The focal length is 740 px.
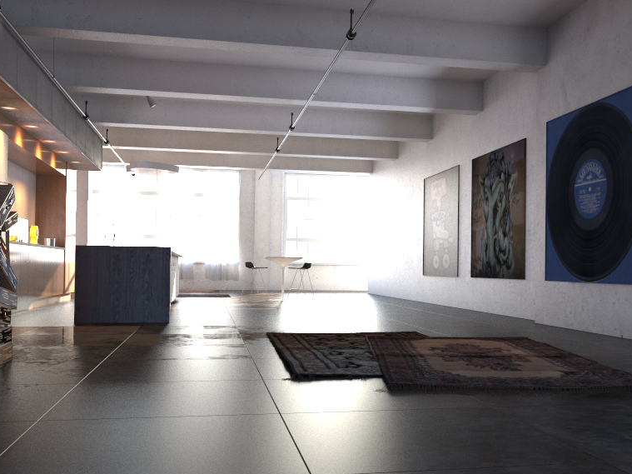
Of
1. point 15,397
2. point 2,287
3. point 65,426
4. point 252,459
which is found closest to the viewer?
point 252,459

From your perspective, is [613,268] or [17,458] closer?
[17,458]

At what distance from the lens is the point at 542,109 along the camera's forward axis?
9.85 metres

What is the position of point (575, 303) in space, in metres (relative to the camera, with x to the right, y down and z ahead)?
(3.17, 0.81, 8.79)

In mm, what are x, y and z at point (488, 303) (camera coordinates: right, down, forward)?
(2891, 1117, 12182)

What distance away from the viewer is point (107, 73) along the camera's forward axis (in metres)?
11.8

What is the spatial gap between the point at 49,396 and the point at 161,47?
26.6 feet

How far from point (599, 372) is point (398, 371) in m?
1.34

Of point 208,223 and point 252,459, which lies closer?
point 252,459

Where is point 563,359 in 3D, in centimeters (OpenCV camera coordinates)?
(190, 94, 553)

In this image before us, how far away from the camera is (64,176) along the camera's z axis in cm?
1471

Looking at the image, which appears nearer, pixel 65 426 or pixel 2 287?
pixel 65 426

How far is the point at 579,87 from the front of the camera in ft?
29.1

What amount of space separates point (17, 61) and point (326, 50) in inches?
144

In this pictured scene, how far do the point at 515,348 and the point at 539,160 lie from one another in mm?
4319

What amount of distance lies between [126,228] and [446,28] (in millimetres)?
15381

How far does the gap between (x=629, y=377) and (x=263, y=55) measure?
8327 mm

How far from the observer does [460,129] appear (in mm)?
13817

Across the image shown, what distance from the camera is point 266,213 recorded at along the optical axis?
920 inches

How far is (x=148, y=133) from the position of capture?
691 inches

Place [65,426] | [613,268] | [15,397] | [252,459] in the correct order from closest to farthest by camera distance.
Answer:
1. [252,459]
2. [65,426]
3. [15,397]
4. [613,268]

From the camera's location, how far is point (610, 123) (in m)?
8.10

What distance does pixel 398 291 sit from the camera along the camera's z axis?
710 inches
